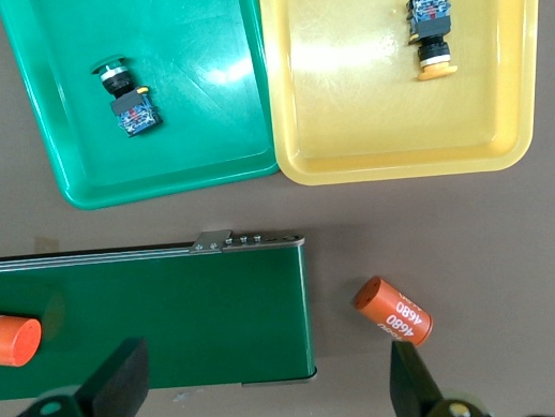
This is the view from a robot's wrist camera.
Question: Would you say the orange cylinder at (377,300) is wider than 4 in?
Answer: nope

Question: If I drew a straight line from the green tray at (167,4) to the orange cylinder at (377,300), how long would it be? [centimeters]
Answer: Approximately 38.2 cm.

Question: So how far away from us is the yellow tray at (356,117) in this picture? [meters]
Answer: Estimated at 0.446 m.

